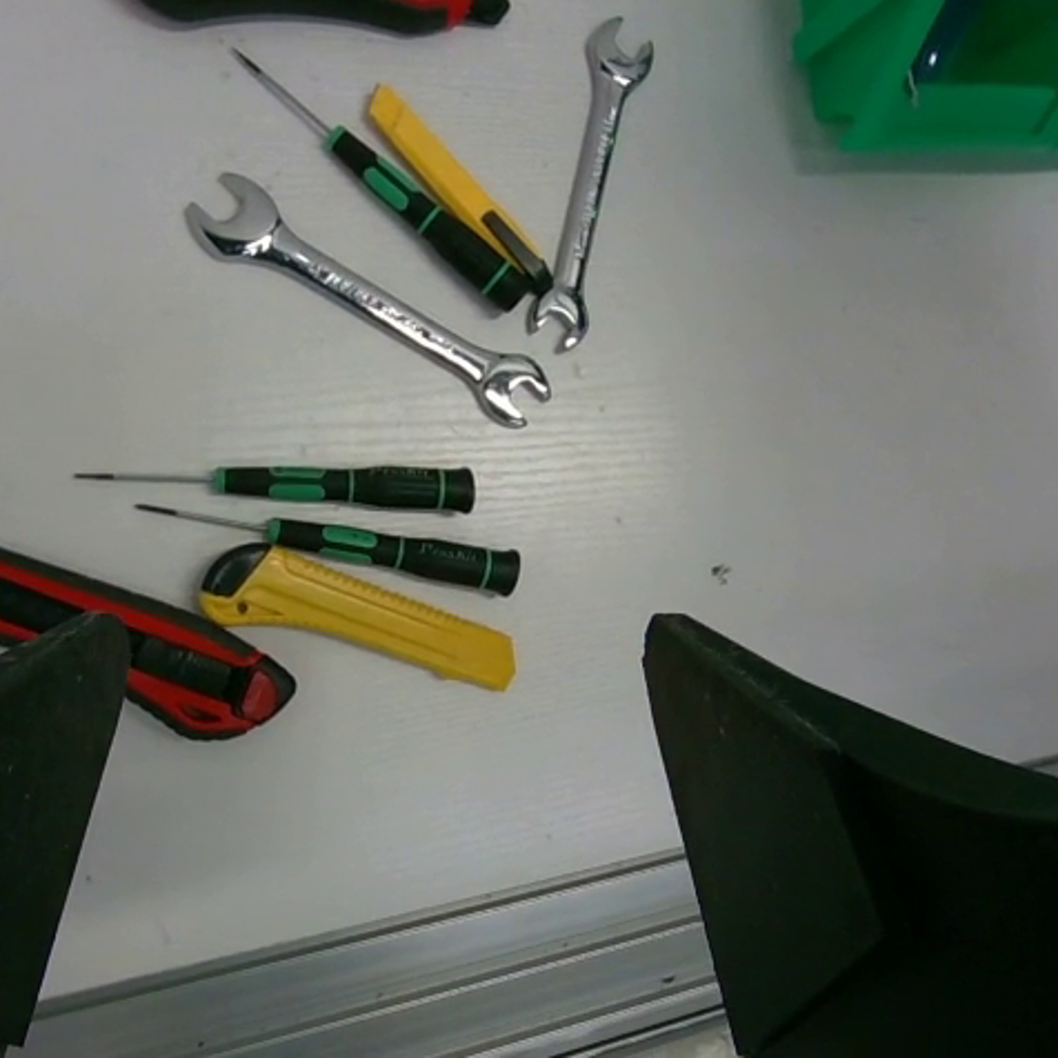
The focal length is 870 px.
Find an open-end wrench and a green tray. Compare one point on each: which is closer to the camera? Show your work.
Open-end wrench: at (256, 234), depth ~ 32.5 cm
Green tray: at (1036, 74), depth ~ 39.8 cm
Compare the depths: 32.5 < 39.8
Closer to the camera: open-end wrench
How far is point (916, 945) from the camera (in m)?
0.07
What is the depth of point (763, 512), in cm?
38.9
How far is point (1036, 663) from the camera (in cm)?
43.2
